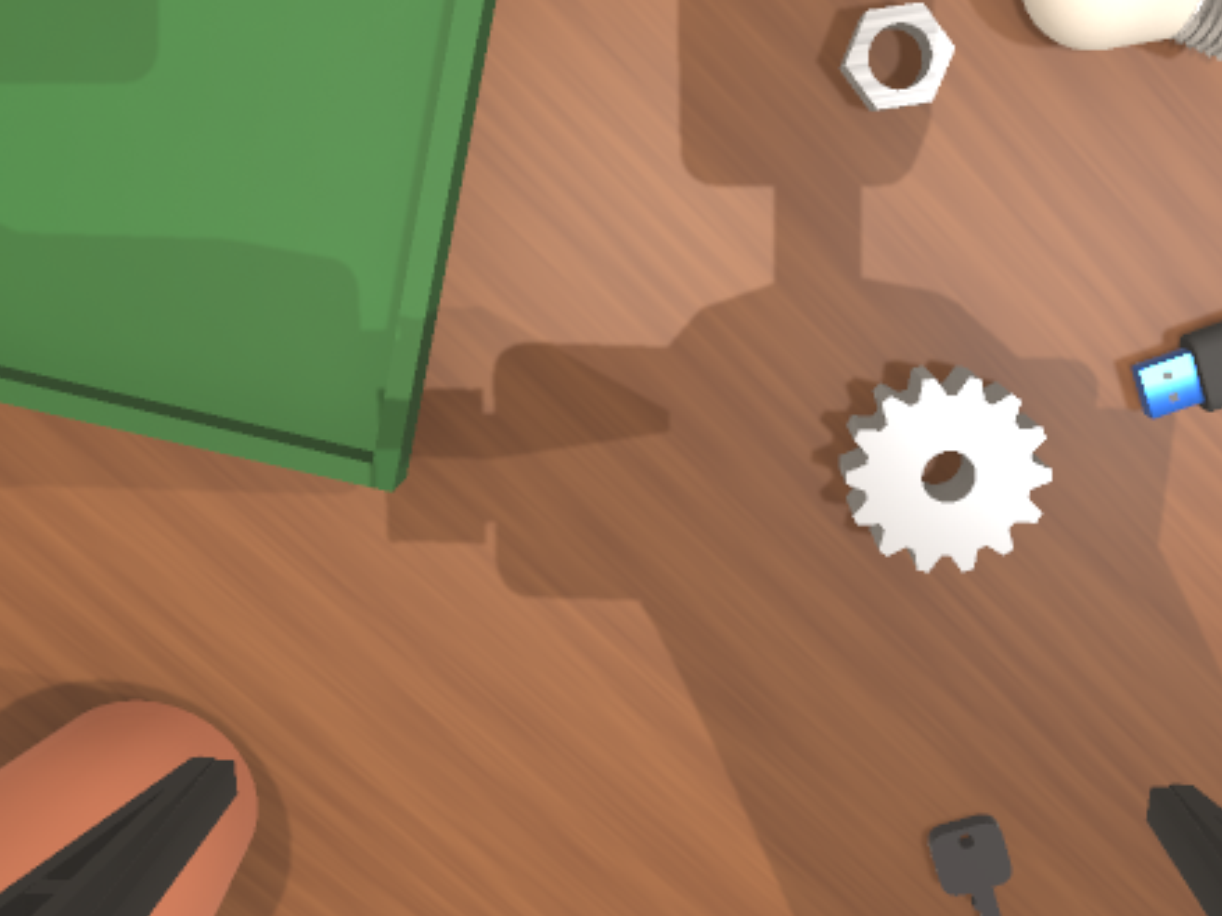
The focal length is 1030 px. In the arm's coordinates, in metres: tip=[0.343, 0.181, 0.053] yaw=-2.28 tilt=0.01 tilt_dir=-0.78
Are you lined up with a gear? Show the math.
Gear: at (970, 491)
Going straight down, the gripper lands at: (702, 462)
Gap right in the image ~ 0.058 m
Gap up in the image ~ 0.000 m
Image right, in the arm's axes = (cos(yaw), sin(yaw)) = (cos(-2.28), sin(-2.28)) = (-0.651, -0.759)
Image up, in the arm's axes = (-sin(yaw), cos(yaw)) = (0.759, -0.651)
Move = gap right * image right + gap up * image up = 0.058 * (-0.651, -0.759) + 0.000 * (0.759, -0.651) = (-0.038, -0.044) m
New position = tip + move = (0.343, 0.181) + (-0.038, -0.044) = (0.305, 0.137) m
Distance to move = sqrt((-0.038)**2 + (-0.044)**2) = 0.058 m
Lined up (within 0.02 m)? 0.058 >= 0.02, so no
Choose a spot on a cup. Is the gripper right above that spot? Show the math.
Cup: at (23, 836)
Going straight down, the gripper lands at: (702, 462)
Gap right in the image ~ -0.124 m
Gap up in the image ~ -0.059 m
Image right, in the arm's axes = (cos(yaw), sin(yaw)) = (cos(-2.28), sin(-2.28)) = (-0.651, -0.759)
Image up, in the arm's axes = (-sin(yaw), cos(yaw)) = (0.759, -0.651)
Move = gap right * image right + gap up * image up = -0.124 * (-0.651, -0.759) + (-0.059) * (0.759, -0.651) = (0.036, 0.133) m
New position = tip + move = (0.343, 0.181) + (0.036, 0.133) = (0.379, 0.314) m
Distance to move = sqrt(0.036**2 + 0.133**2) = 0.138 m
Lined up (within 0.02 m)? 0.138 >= 0.02, so no
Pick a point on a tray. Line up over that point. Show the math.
Tray: at (143, 84)
Going straight down, the gripper lands at: (702, 462)
Gap right in the image ~ -0.119 m
Gap up in the image ~ 0.079 m
Image right, in the arm's axes = (cos(yaw), sin(yaw)) = (cos(-2.28), sin(-2.28)) = (-0.651, -0.759)
Image up, in the arm's axes = (-sin(yaw), cos(yaw)) = (0.759, -0.651)
Move = gap right * image right + gap up * image up = -0.119 * (-0.651, -0.759) + 0.079 * (0.759, -0.651) = (0.137, 0.039) m
New position = tip + move = (0.343, 0.181) + (0.137, 0.039) = (0.480, 0.220) m
Distance to move = sqrt(0.137**2 + 0.039**2) = 0.142 m
Lined up before moving (within 0.02 m)? 0.142 >= 0.02, so no
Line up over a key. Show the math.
Key: at (975, 870)
Going straight down, the gripper lands at: (702, 462)
Gap right in the image ~ 0.071 m
Gap up in the image ~ -0.101 m
Image right, in the arm's axes = (cos(yaw), sin(yaw)) = (cos(-2.28), sin(-2.28)) = (-0.651, -0.759)
Image up, in the arm's axes = (-sin(yaw), cos(yaw)) = (0.759, -0.651)
Move = gap right * image right + gap up * image up = 0.071 * (-0.651, -0.759) + (-0.101) * (0.759, -0.651) = (-0.123, 0.012) m
New position = tip + move = (0.343, 0.181) + (-0.123, 0.012) = (0.220, 0.193) m
Distance to move = sqrt((-0.123)**2 + 0.012**2) = 0.124 m
Lined up before moving (within 0.02 m)? 0.124 >= 0.02, so no
